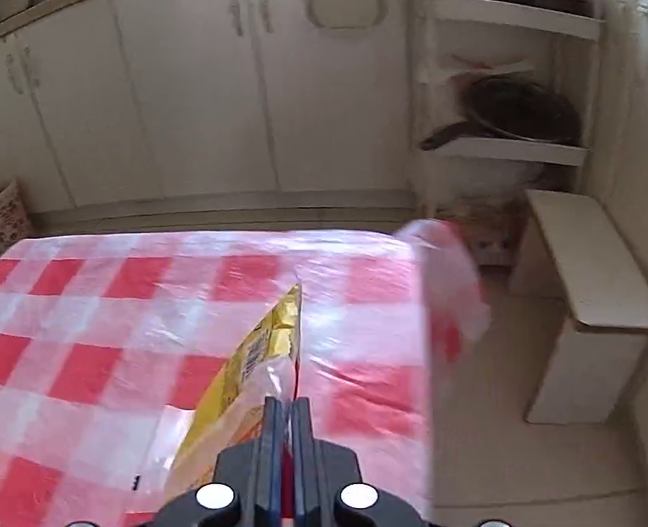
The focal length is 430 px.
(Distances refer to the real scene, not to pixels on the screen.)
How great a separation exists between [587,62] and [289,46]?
27.73 inches

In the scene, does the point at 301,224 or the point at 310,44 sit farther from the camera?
the point at 301,224

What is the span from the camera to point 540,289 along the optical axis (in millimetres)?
924

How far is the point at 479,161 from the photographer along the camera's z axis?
0.91 m

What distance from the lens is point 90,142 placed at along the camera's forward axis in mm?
1192

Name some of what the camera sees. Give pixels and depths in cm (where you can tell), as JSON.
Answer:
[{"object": "tablecloth", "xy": [63, 342], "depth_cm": 33.6}, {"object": "yellow plastic wrapper", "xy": [249, 381]}, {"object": "white step stool", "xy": [597, 314], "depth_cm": 55.1}]

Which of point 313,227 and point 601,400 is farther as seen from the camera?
point 313,227

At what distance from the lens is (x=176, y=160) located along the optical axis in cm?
122.7

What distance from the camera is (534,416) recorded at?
2.251ft

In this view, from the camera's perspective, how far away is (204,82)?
42.08 inches

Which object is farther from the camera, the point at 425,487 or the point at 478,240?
the point at 478,240

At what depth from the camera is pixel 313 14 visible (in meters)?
0.85

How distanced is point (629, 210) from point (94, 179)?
1476 mm

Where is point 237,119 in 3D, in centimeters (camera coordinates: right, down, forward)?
(-23.0, -39.9, 113.0)

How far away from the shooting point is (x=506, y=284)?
0.99 metres

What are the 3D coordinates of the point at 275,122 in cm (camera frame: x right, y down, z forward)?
(-12.7, -38.4, 112.8)

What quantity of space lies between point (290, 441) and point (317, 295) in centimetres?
26.5

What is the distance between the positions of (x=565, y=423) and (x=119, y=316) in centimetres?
76.3
